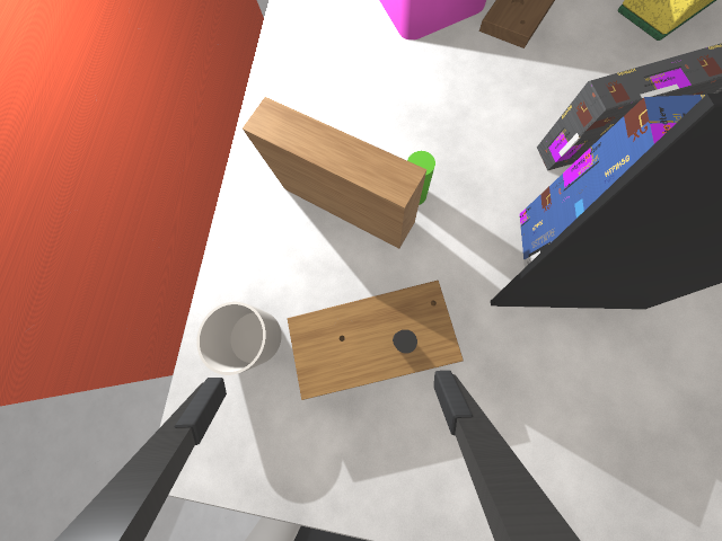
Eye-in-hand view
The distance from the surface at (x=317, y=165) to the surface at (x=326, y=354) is 14 cm.
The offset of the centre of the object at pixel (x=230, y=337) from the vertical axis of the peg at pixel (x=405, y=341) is 13 cm.
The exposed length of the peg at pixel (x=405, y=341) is 5 cm.
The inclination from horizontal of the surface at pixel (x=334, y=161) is 0°.
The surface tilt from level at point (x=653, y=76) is 0°.
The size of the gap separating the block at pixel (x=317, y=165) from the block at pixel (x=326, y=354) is 4 cm.
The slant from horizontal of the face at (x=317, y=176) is 90°.
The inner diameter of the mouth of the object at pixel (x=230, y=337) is 5 cm.
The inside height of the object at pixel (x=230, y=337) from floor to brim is 4 cm.
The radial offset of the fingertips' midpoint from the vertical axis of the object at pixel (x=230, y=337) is 10 cm.
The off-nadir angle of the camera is 14°.
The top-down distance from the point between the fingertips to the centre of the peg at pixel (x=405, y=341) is 4 cm.
